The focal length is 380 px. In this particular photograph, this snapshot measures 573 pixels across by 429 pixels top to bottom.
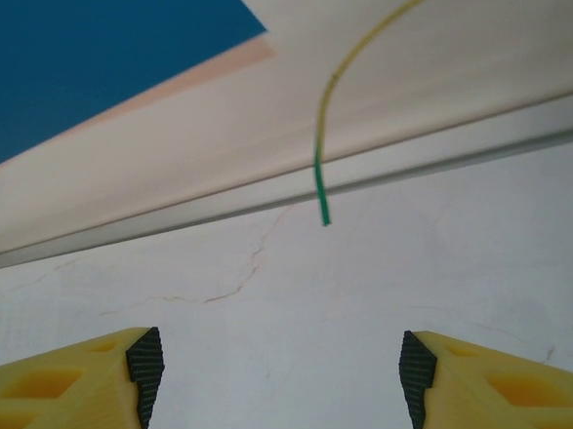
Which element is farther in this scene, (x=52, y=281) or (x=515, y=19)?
(x=52, y=281)

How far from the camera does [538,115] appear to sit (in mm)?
230

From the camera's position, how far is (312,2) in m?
0.160

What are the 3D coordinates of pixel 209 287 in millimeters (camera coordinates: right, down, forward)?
(-64, 60, 318)

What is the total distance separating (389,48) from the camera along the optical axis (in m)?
0.191

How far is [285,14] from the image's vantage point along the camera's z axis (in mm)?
166

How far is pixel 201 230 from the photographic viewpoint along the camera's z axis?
33.5 centimetres

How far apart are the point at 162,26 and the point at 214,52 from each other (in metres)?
0.027

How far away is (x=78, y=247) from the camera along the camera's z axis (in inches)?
16.75

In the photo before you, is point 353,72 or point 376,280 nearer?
point 353,72

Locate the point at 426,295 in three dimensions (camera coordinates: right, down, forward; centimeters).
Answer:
(8.5, 5.0, 23.6)

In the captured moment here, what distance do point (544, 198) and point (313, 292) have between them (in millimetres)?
151

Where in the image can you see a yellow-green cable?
(319, 141)

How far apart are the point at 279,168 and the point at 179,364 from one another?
18.2 cm

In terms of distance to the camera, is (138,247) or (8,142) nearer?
(8,142)

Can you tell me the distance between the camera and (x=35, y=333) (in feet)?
1.389

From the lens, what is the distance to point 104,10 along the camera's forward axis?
15.6 centimetres

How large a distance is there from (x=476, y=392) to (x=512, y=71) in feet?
0.686
